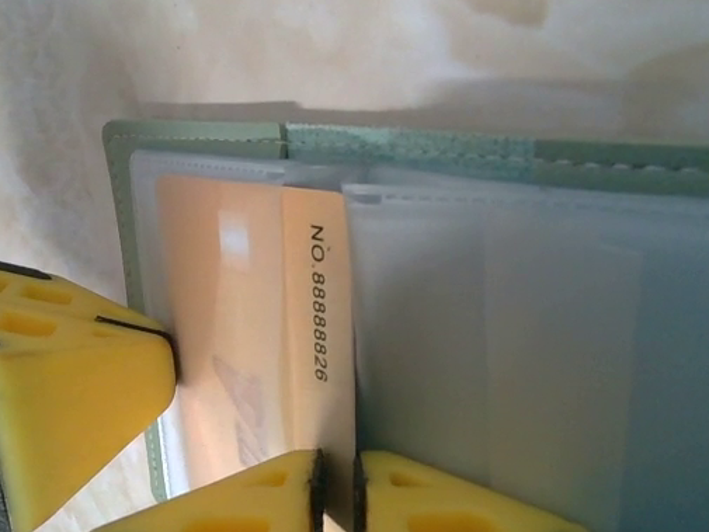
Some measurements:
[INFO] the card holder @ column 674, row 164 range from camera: 5.9cm
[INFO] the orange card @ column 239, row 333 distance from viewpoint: 10.2cm
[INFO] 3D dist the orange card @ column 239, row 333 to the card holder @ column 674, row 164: 7.4cm
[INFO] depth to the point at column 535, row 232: 6.6cm
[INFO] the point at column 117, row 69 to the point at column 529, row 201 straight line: 10.1cm
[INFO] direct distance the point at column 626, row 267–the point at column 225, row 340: 7.1cm
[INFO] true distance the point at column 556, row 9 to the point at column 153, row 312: 10.4cm
